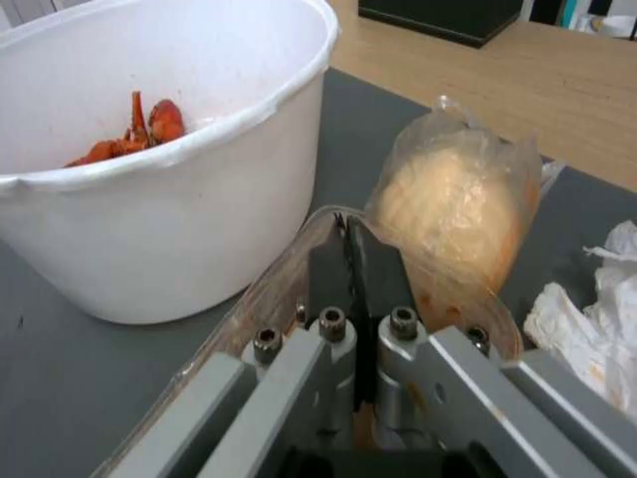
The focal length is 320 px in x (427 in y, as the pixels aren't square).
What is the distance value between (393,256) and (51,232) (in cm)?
14.0

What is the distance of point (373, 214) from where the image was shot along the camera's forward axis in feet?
0.607

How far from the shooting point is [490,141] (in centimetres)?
16.8

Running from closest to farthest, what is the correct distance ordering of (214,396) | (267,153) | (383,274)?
(214,396) < (383,274) < (267,153)

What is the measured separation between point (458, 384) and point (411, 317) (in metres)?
0.022

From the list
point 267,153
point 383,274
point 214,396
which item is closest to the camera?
point 214,396

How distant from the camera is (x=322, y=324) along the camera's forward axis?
89 millimetres

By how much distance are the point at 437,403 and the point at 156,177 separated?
0.114 m

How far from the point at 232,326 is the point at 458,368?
0.130m

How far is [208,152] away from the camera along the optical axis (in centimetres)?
13.0

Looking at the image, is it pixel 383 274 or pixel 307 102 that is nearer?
pixel 383 274

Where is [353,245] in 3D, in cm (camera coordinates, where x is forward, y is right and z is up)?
(12.1, 1.2, -0.2)

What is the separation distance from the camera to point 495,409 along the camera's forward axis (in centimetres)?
6.2

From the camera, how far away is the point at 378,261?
0.359ft

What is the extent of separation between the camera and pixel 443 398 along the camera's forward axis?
0.075 m

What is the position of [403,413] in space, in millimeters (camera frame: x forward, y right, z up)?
(89, 23, -36)

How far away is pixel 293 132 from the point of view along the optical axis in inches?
6.43

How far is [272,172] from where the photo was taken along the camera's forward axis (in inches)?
6.43

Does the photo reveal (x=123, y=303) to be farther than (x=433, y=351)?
Yes

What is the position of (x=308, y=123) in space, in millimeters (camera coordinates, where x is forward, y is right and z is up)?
(177, -6, 47)

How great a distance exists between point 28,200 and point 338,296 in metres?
0.120

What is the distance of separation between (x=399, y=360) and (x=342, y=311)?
0.067 ft

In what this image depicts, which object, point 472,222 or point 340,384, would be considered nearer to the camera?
point 340,384
